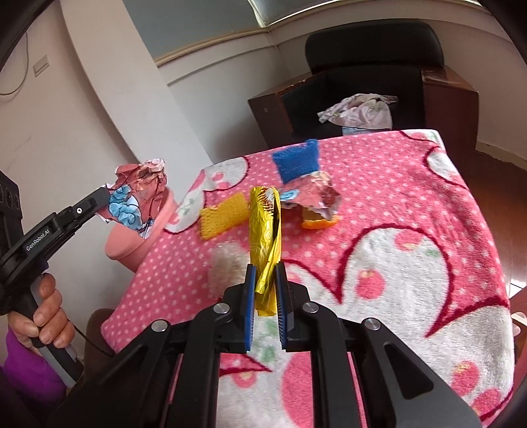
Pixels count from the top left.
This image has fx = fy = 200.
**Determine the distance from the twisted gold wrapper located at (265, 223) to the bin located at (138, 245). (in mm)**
312 mm.

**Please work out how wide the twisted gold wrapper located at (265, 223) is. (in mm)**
19 mm.

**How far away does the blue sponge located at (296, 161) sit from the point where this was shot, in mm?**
233 mm.

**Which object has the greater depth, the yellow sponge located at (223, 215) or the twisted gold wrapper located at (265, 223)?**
The yellow sponge.

